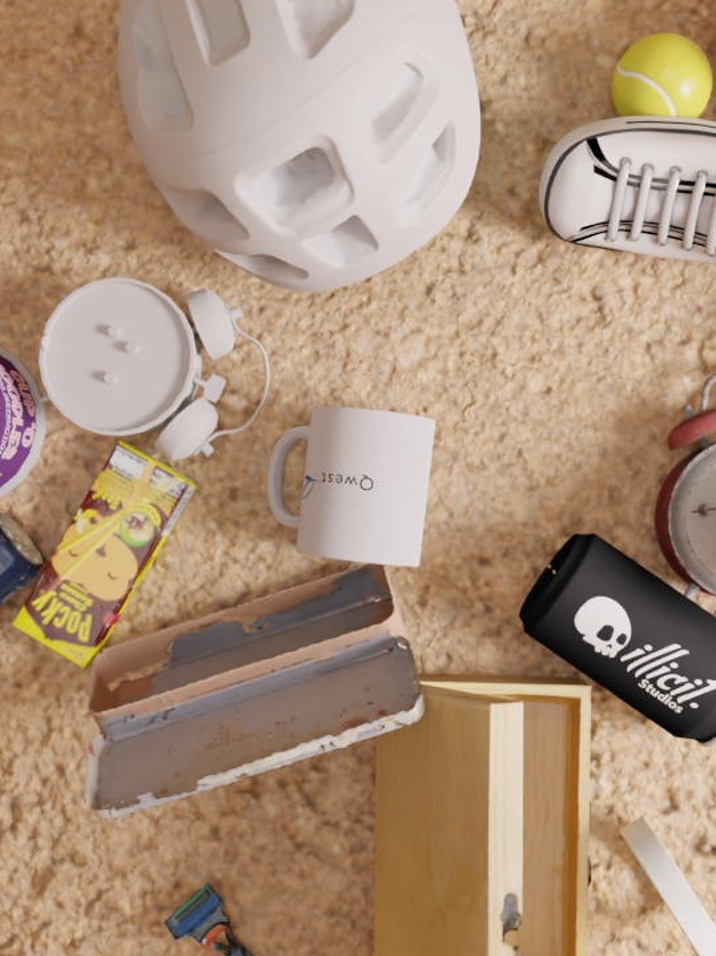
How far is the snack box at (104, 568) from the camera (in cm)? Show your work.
Endpoints: (159, 461), (51, 649)
Real span ≈ 15.1 cm
Span in pixels = √((159 - 51)² + (649 - 461)²) = 217 px
Focal length ≈ 1220 px
Distance = focal length · real span / span in pixels = 1220 · 15.1 / 217 = 84.9 cm
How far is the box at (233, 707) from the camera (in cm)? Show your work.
Endpoints: (87, 769), (417, 666)
Real span ≈ 22.2 cm
Span in pixels = √((417 - 87)² + (769 - 666)²) = 346 px
Distance = focal length · real span / span in pixels = 1220 · 22.2 / 346 = 78.3 cm
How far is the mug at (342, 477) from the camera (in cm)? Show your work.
Endpoints: (266, 486), (429, 486)
Real span ≈ 11.0 cm
Span in pixels = 429 - 266 = 163 px
Distance = focal length · real span / span in pixels = 1220 · 11.0 / 163 = 82.3 cm
